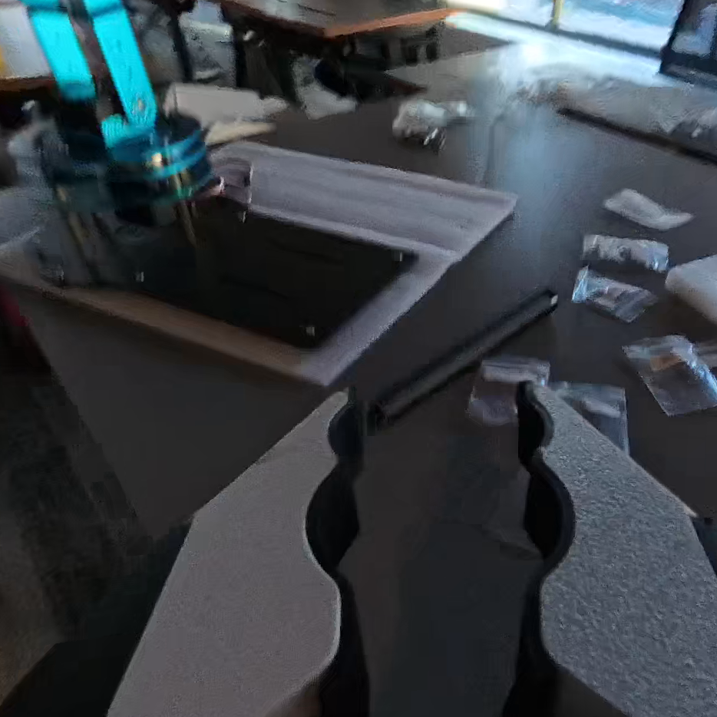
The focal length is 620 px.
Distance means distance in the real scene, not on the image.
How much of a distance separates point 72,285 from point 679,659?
469 millimetres

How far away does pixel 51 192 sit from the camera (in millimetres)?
450

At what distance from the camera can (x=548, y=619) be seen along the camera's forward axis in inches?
2.78

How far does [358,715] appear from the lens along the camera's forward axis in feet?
0.662

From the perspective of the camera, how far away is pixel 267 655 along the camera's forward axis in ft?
0.233

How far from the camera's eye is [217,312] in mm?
413

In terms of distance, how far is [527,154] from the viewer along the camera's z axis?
0.629 meters

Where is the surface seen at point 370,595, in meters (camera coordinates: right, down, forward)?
(0.006, 0.098, 0.244)

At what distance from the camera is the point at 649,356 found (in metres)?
0.347

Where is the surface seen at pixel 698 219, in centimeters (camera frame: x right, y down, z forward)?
(28.0, -11.3, 49.1)

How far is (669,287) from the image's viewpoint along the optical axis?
408mm

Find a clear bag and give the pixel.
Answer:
(502, 381)
